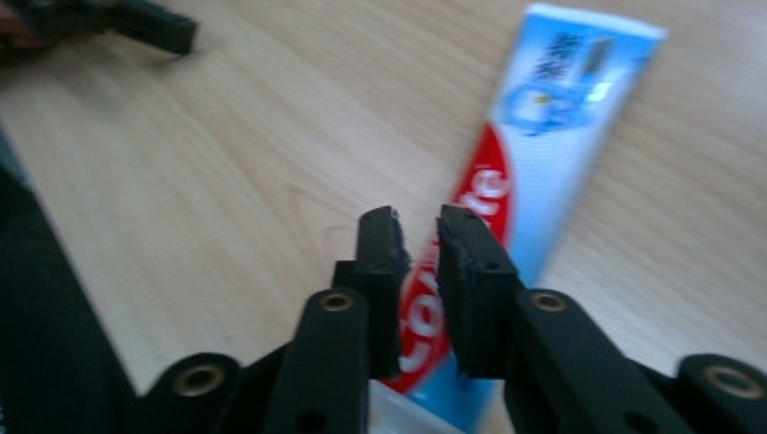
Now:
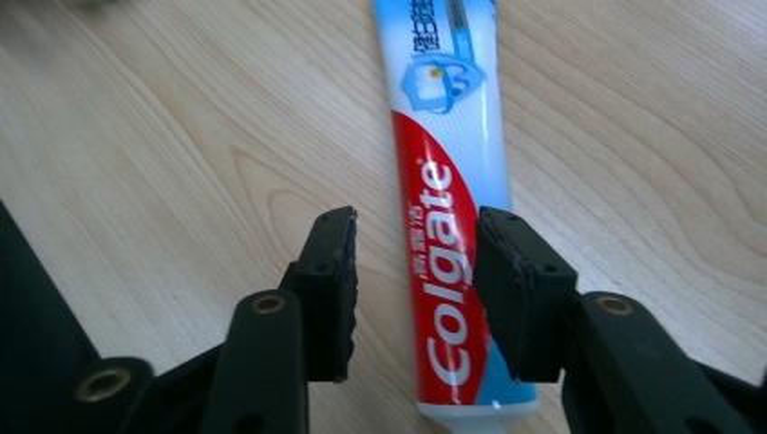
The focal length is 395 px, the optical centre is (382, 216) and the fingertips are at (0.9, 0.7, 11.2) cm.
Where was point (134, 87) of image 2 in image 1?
[196, 132]
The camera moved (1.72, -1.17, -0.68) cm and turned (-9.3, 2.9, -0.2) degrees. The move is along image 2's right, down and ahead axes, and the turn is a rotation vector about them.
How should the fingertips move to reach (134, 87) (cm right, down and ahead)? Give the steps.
Same point in image 1: (196, 132)
Lens distortion: small
Corrected for the turn = (196, 132) rotated by (9.3, -2.9, 0.2) degrees = (161, 58)
Shift in y = 58 − 87 = -29 px
Pixels from centre = 58 − 216 = -158 px
Depth = (focal length × move down − pixels from centre × move ahead) ÷ shift = (395 × (-1.17) − (-158) × (-0.68)) ÷ (-29) = (-462.15 − 107.44) ÷ (-29) = -569.59 ÷ (-29) = 19.6 cm
Right of the camera = (x − centre x) × depth ÷ focal length = (134 − 382) × 19.6 ÷ 395 = -12.3 cm
Down from the camera = (y − centre y) × depth ÷ focal length = (87 − 216) × 19.6 ÷ 395 = -6.4 cm
Offset = (right, down, depth) − fingertips = (-12.3, -6.4, 19.6) − (0.9, 0.7, 11.2) = (-13.2, -7.1, 8.4) cm
Would closing now pinch that exact spot? no
